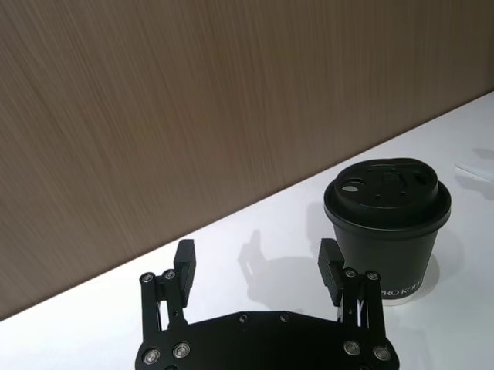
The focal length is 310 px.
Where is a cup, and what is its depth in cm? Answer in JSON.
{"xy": [388, 206], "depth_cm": 20.0}
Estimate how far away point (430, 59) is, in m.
0.49
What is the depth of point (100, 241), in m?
0.35
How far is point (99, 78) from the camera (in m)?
0.29
